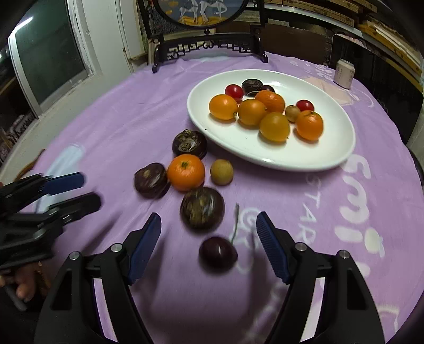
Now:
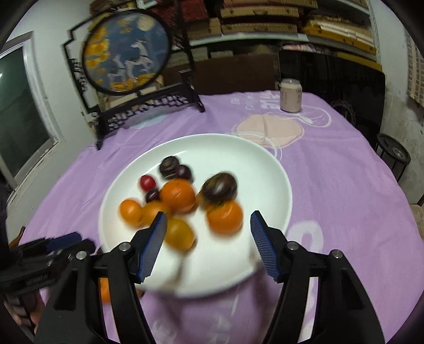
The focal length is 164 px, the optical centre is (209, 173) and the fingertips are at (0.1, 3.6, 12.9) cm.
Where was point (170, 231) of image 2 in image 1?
[272, 121]
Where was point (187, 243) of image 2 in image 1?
[283, 136]
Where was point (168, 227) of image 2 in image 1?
[269, 118]
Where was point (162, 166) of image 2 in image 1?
[246, 83]
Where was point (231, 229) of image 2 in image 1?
[313, 137]
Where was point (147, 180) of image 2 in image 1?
[236, 89]
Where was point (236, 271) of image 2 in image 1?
[321, 162]
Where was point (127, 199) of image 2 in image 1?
[221, 94]
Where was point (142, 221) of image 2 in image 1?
[235, 115]
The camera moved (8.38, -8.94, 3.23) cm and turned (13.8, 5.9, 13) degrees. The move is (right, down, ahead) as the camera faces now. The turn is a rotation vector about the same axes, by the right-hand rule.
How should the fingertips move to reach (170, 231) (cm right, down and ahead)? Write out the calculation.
Match in image 1: (272, 121)
Lens distortion: too large to triangulate
Depth by eye ≈ 15.2 cm
Right of the camera ≈ -3.9 cm
Down from the camera ≈ 5.8 cm
Offset = (right, down, depth) - fingertips = (-3.9, 5.8, 15.2) - (0.1, 3.6, 12.9) = (-4.0, 2.2, 2.3) cm
Between the fingers? no
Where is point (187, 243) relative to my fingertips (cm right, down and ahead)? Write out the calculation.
Match in image 1: (283, 136)
Lens distortion: too large to triangulate
Depth by eye ≈ 15.4 cm
Right of the camera ≈ -2.3 cm
Down from the camera ≈ 7.1 cm
Offset = (right, down, depth) - fingertips = (-2.3, 7.1, 15.4) - (0.1, 3.6, 12.9) = (-2.4, 3.5, 2.5) cm
Between the fingers? no
